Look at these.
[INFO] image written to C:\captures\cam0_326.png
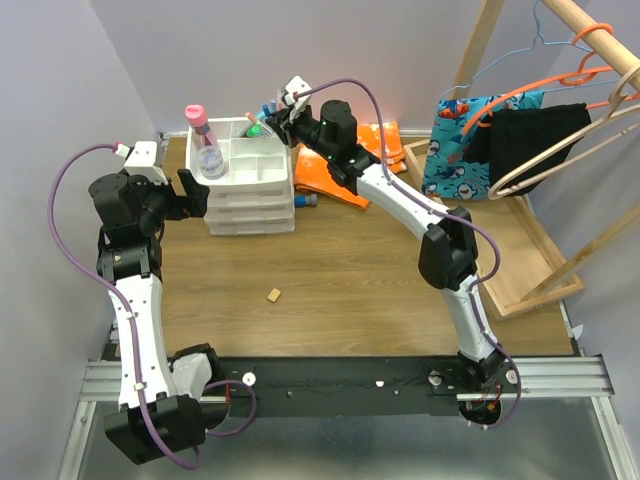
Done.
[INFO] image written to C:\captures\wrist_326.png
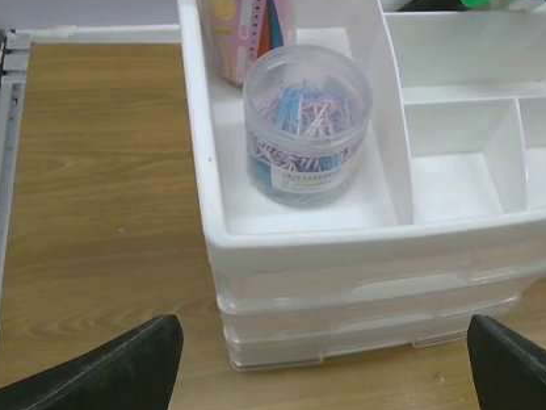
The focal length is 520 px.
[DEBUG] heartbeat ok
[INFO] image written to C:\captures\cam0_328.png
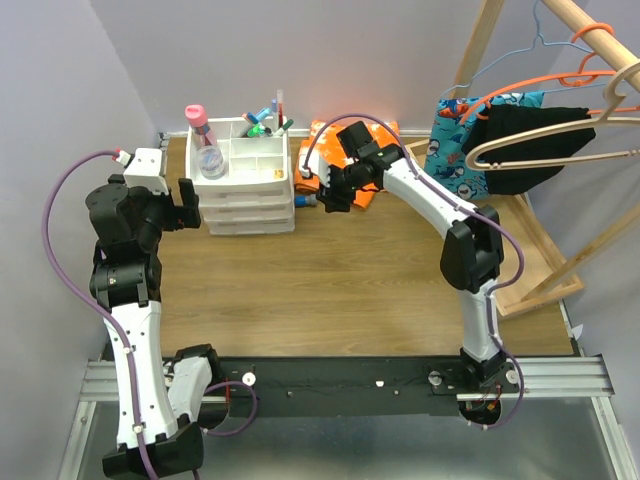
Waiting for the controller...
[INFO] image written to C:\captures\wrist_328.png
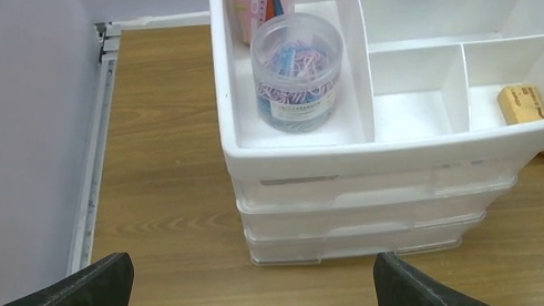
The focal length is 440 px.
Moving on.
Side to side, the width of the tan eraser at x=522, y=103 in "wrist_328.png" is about 2.6 cm.
